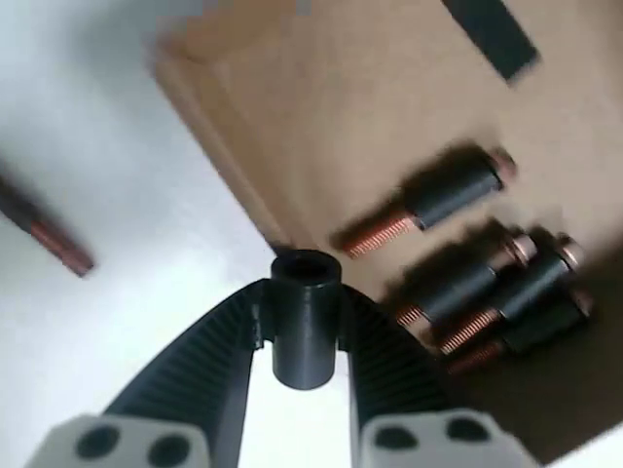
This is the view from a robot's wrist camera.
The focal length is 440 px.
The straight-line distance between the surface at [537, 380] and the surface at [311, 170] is 13 cm.
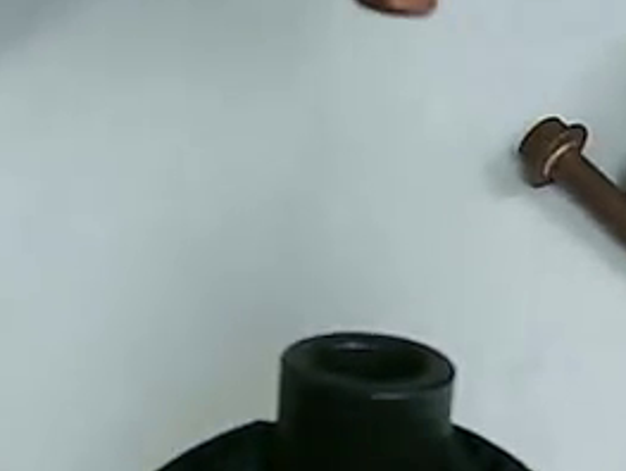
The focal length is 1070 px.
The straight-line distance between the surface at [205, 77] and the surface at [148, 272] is 7 cm.
